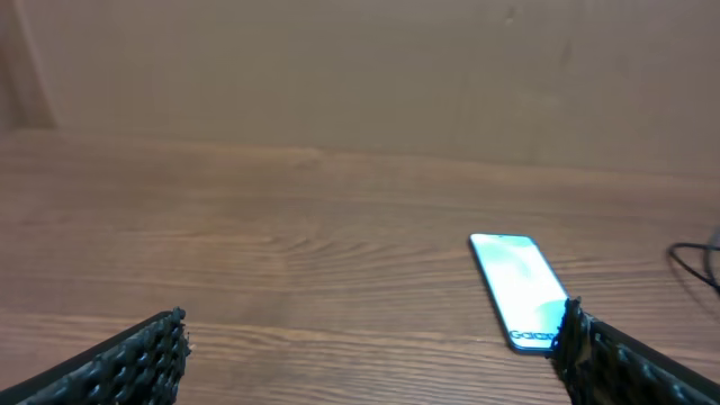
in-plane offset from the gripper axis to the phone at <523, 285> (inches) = 6.3 right / 6.3 down
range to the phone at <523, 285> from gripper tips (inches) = 12.4
